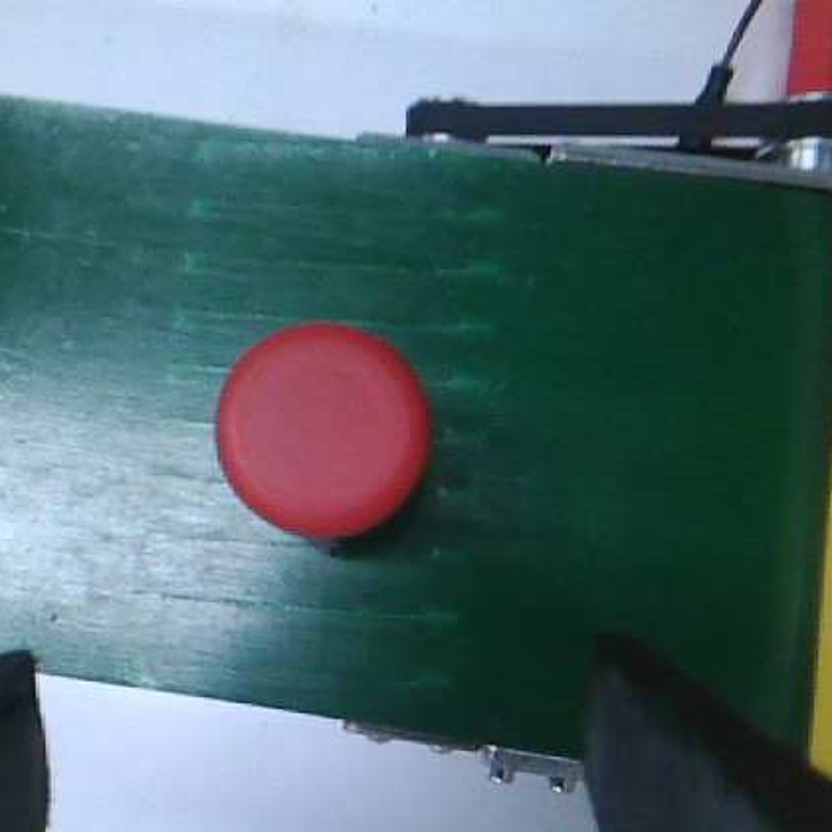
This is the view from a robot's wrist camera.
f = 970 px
[request] The gripper should point straight at the button @ (321, 405). How far must it move in each in-plane direction? Tell me briefly.
[reply] Shift 0.0 inches to the left and 0.7 inches up.
[request] Along the direction of approach, how far does the button @ (321, 405) lie ahead of the tips? Tell me briefly.
[reply] 2.6 inches or so.
